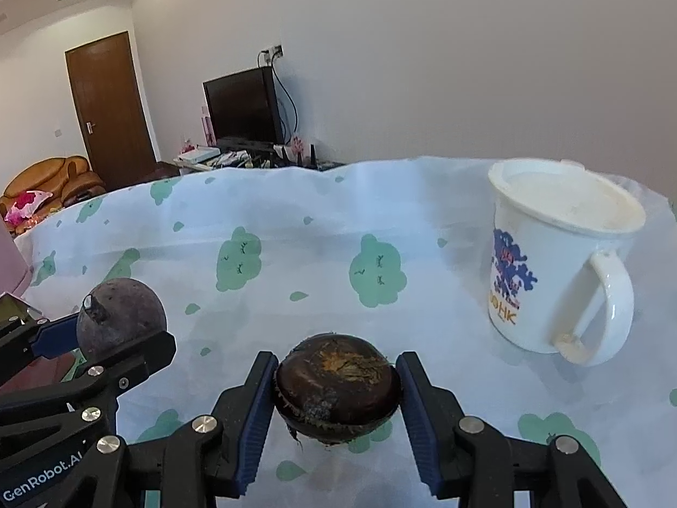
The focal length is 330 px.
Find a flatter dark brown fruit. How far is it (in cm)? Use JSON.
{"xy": [337, 389], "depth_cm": 9.9}
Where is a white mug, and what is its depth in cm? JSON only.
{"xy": [559, 259], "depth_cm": 13.3}
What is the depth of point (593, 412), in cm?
13.2
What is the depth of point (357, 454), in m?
0.142
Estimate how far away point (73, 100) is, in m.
2.646
